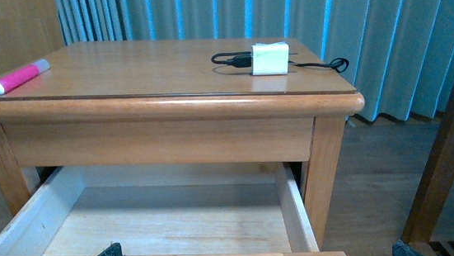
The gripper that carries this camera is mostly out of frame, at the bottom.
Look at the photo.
Find the left/right offset of the pink marker relative to the tips of the gripper. Report lengths in centimeters. A rough figure will do. Tell me briefly.
Answer:
27 centimeters left to line up with the pink marker.
Please report the distance between the lens and the pink marker. Report lengths in centimeters. A rough figure will do. Tell me briefly.
Answer:
Somewhere near 40 centimeters.
